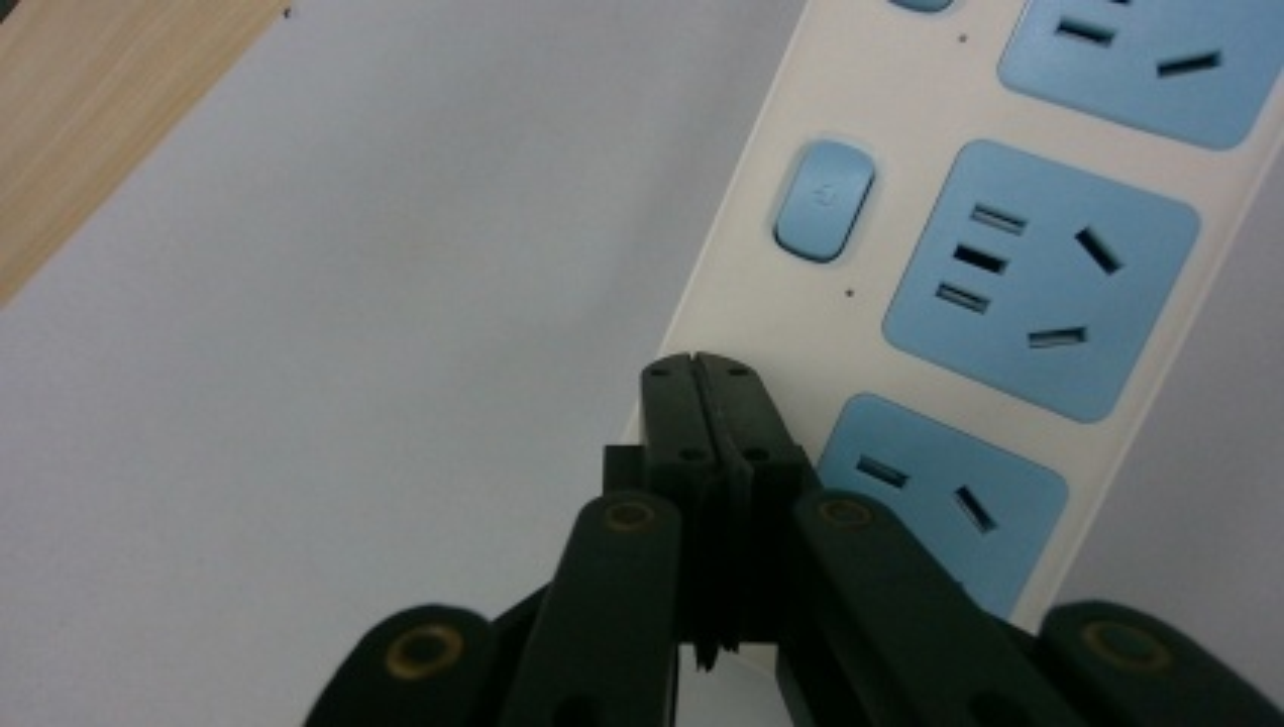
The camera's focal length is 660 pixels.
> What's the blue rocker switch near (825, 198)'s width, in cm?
1.1 centimeters
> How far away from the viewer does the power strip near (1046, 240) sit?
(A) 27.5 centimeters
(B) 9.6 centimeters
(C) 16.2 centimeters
(B) 9.6 centimeters
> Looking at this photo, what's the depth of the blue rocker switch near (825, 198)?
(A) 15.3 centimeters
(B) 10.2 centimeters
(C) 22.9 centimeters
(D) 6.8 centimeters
(B) 10.2 centimeters
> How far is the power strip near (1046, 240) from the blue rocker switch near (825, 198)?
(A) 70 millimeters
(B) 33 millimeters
(B) 33 millimeters
